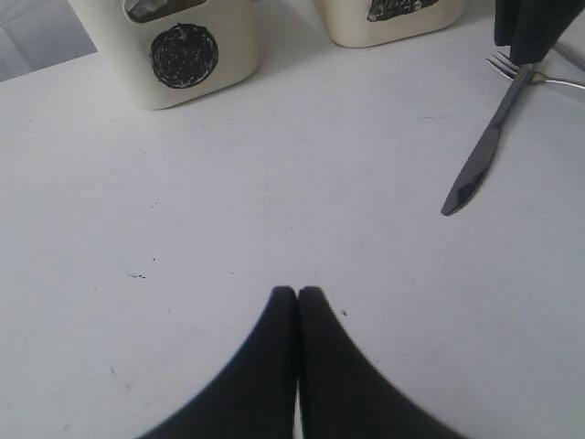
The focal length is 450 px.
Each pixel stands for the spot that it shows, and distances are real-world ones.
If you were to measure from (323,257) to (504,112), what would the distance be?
0.20 metres

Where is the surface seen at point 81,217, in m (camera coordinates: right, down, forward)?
(-0.176, 0.015, 0.381)

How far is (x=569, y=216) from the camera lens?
0.29 metres

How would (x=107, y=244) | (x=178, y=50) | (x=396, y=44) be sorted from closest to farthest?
1. (x=107, y=244)
2. (x=178, y=50)
3. (x=396, y=44)

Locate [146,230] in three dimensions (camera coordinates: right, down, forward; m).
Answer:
(-0.113, 0.025, 0.353)

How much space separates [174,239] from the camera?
34.0cm

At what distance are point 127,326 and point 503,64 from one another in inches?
15.46

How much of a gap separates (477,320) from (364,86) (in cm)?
26.9

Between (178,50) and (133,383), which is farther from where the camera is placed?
(178,50)

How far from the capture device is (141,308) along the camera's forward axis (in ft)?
0.98

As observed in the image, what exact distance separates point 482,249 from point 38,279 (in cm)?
31.2

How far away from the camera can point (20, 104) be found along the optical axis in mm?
565

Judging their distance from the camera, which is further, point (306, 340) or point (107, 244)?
point (107, 244)

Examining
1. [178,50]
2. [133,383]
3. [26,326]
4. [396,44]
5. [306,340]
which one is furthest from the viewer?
[396,44]

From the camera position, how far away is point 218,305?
0.29 m

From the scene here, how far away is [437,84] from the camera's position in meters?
0.42

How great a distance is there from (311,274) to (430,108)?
0.665 feet

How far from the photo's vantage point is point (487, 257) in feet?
0.91

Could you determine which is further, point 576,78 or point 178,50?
point 178,50

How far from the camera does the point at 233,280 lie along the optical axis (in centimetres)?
30.0

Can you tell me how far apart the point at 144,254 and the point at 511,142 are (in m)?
0.29

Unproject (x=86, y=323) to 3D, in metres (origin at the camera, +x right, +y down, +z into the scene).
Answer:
(-0.135, 0.082, 0.298)

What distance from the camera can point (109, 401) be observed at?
0.837 feet
